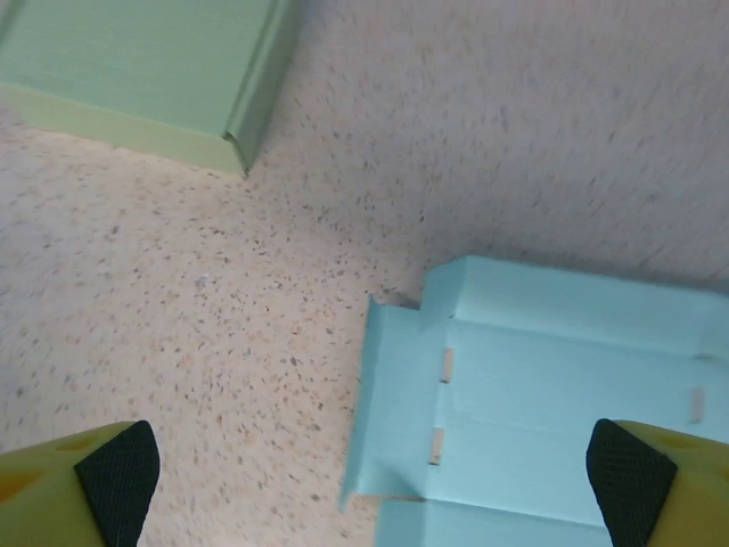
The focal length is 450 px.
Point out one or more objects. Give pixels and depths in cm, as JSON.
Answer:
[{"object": "paper box", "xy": [570, 365], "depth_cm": 25.8}, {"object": "green box", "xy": [149, 68], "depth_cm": 24.7}]

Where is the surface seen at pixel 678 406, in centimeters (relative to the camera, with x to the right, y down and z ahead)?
(18.0, 7.4, 25.4)

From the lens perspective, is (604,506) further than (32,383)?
No

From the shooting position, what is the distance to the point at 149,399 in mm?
250

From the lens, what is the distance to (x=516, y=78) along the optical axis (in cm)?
29.5

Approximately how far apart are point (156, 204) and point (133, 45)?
0.295 feet

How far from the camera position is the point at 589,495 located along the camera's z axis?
0.800 feet

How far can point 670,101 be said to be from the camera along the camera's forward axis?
0.293 metres

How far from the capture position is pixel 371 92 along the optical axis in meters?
0.291

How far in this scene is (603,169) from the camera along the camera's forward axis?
0.928ft

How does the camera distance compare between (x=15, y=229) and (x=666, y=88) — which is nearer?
(x=15, y=229)

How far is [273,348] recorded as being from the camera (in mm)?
257

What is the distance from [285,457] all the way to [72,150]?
0.759 ft

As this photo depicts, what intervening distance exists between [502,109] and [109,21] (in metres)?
0.242

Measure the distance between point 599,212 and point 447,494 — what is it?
192mm

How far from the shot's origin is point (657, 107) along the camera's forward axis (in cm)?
29.2

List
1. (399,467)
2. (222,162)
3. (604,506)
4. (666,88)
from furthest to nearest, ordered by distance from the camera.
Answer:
(666,88), (222,162), (399,467), (604,506)

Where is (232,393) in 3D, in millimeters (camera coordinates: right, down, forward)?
(-75, 65, 252)
